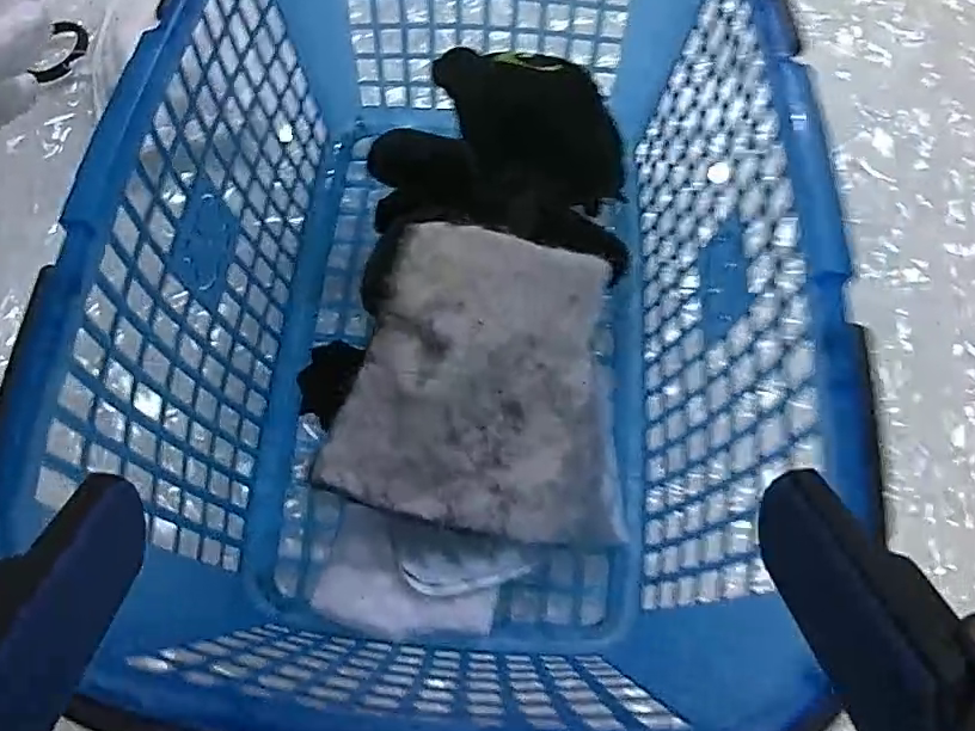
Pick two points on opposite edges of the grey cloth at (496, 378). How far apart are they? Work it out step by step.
Real span ≈ 9.0 cm
Edges: (459, 529), (530, 243)
Span in pixels = √((530 − 459)² + (529 − 243)²) = 295 px
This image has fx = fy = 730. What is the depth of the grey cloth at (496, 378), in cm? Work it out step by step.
Distance = focal length × real span ÷ span in pixels = 730 × 9.0 ÷ 295 = 22.3 cm
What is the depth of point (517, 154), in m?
0.260
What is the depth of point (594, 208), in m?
0.278
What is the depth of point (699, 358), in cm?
21.7
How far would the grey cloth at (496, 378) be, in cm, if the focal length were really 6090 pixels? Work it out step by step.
Distance = focal length × real span ÷ span in pixels = 6090 × 9.0 ÷ 295 = 185.8 cm
